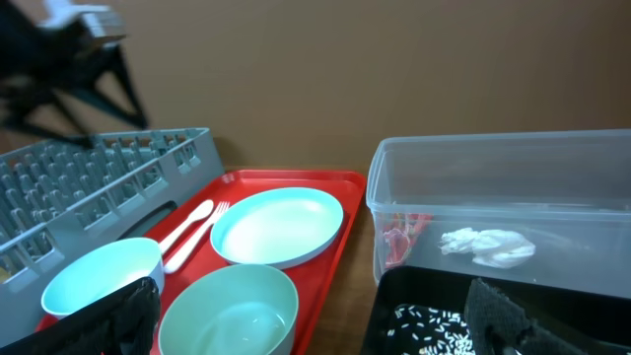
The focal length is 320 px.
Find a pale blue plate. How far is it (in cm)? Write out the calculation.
Pixel: (277, 228)
Opposite edges: (212, 245), (342, 213)
Apparent size = sqrt((342 - 212)**2 + (245 - 213)**2) = 134 px
Real size ~ 17.9 cm
Distance from the camera = focal length * real size / apparent size = 320 * 17.9 / 134 = 42.7 cm
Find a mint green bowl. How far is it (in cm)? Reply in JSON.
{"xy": [231, 315], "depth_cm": 32.5}
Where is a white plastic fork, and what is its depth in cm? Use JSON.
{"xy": [174, 264], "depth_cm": 41.0}
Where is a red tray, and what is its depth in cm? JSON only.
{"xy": [238, 183], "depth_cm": 61.7}
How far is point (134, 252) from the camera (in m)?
0.40
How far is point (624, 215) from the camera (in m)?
0.23
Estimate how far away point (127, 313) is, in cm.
7.9
